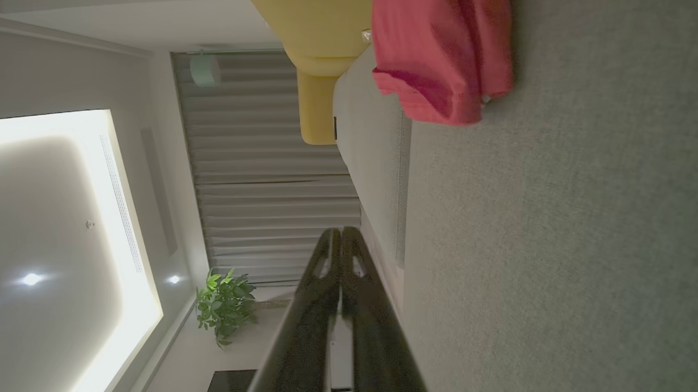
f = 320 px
What depth would a depth sensor at the camera report for the surface at [593, 302], in meters?
0.13 m
In terms of distance to the camera, which is greater: the surface at [253, 320] or the surface at [258, 30]?
the surface at [253, 320]
Is it the surface at [121, 180] or the surface at [76, 347] that's farther from the camera?
the surface at [121, 180]
Estimate how far the surface at [593, 302] lies from the surface at [253, 320] in the physical scene. Give it in meters.
4.02 m
How far is the surface at [129, 269] from the surface at [76, 347], in meters?
0.80 m
